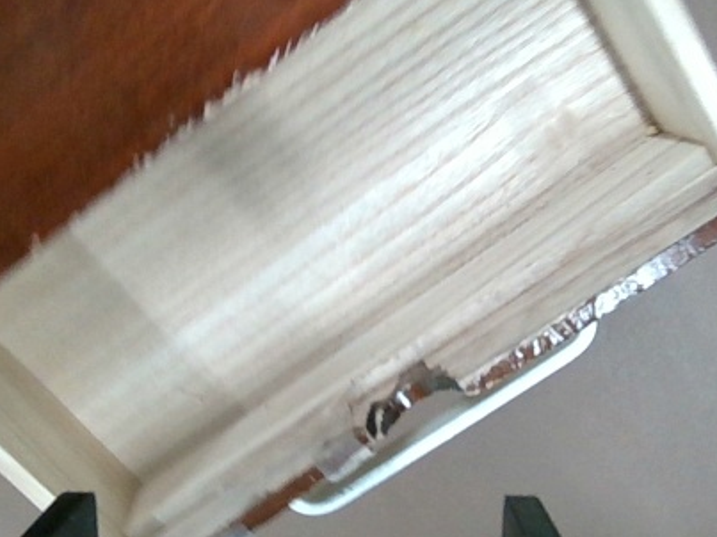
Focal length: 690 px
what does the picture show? It shows a pulled-out, empty pale wood drawer with a damaged front edge, viewed from a gripper camera.
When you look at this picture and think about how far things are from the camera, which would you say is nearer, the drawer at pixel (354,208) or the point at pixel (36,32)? point at pixel (36,32)
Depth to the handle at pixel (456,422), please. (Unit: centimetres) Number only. 30.7
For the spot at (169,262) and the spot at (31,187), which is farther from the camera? spot at (169,262)
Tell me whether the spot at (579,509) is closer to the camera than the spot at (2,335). No.
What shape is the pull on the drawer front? It's a long, straight bar with rounded, bent ends.
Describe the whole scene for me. An open, empty wooden drawer is seen from above at a tilt, with a reddish-brown surface covering the top left. The drawer's front edge is chipped and has shiny tape-like material along it, with a pale handle on the outside. Plain grey shows beyond it, and two dark gripper tips poke in at the bottom.
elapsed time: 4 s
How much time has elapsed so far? 4 s have elapsed.
